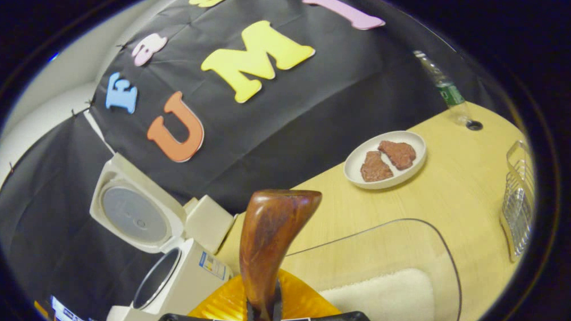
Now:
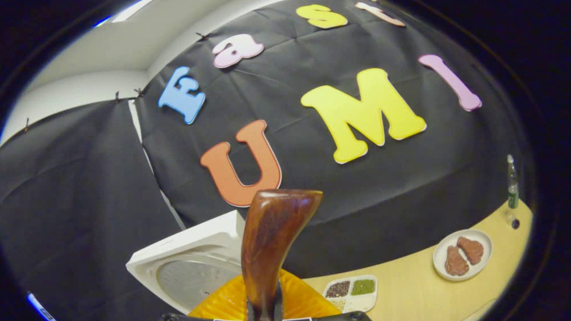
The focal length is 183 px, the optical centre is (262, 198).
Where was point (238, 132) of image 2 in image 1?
[165, 105]
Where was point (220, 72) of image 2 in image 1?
[141, 68]
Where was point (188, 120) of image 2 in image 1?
[131, 110]
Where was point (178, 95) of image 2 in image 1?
[117, 95]
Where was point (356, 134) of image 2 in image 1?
[248, 76]
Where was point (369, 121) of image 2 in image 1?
[257, 63]
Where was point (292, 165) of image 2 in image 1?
[208, 116]
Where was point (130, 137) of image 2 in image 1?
[94, 139]
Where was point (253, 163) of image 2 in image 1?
[180, 124]
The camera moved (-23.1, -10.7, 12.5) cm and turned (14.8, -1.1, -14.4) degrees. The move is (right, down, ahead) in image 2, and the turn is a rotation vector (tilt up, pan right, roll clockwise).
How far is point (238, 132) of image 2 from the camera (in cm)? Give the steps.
Same point in image 1: (165, 105)
Lens distortion: too large to triangulate
Depth: about 64.0 cm
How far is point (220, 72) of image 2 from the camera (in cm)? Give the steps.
Same point in image 1: (141, 68)
Lens distortion: too large to triangulate
Depth: about 61.4 cm
